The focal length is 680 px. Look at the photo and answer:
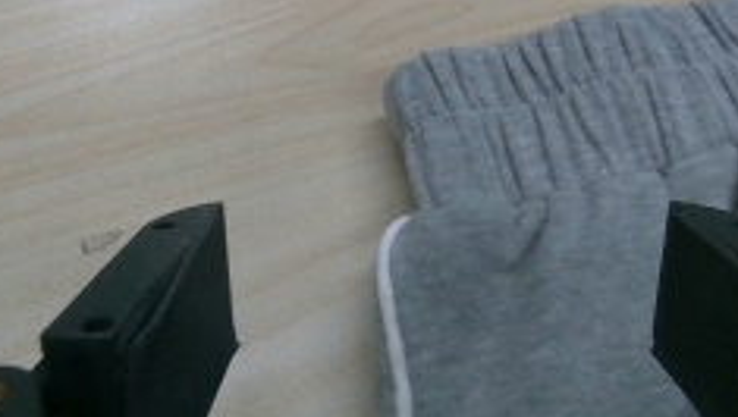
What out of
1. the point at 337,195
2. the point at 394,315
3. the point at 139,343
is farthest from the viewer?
the point at 337,195

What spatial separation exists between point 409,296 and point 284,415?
0.035 m

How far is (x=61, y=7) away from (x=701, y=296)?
0.170 metres

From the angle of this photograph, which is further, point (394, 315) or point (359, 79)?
point (359, 79)

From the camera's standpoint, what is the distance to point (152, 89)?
0.567 ft

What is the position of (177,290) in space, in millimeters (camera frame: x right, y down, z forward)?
(-22, 10, 81)

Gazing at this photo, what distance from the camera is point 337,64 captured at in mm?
182

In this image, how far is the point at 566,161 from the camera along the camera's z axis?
0.156 meters

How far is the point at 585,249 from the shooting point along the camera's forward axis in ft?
0.457

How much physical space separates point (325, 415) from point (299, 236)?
4.1 centimetres

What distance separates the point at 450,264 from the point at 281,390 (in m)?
0.044

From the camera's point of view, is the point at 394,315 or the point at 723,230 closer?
the point at 723,230

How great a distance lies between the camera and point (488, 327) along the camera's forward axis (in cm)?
14.0

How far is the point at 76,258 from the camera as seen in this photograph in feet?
0.495

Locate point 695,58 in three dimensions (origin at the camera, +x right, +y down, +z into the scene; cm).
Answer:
(8.4, -3.9, 17.2)

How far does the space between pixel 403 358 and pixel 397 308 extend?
1.0 centimetres

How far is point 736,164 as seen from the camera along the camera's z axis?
0.157 metres

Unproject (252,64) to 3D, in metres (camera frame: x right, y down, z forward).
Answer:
(-0.030, -0.038, 0.180)

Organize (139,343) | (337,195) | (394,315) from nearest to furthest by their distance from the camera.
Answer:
(139,343)
(394,315)
(337,195)

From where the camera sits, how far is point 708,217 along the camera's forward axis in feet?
0.293

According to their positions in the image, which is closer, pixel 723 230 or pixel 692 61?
pixel 723 230

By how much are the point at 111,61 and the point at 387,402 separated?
0.111 metres

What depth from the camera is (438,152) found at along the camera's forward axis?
6.19 inches
